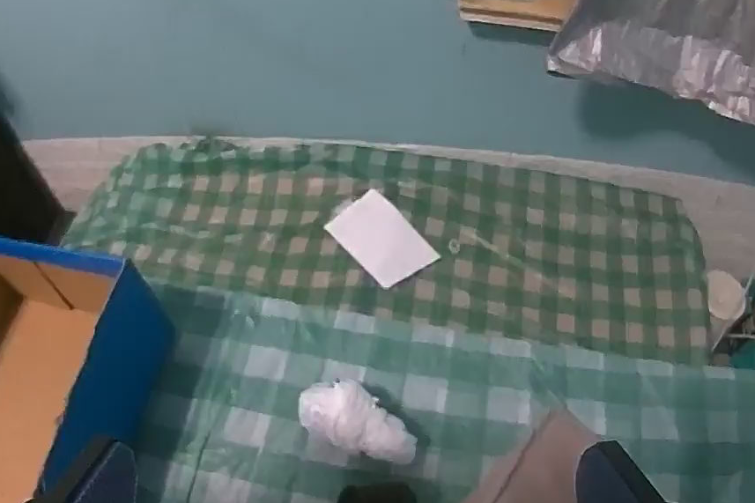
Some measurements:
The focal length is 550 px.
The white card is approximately 11.7 cm in width.
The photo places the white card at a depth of 93.4 cm.
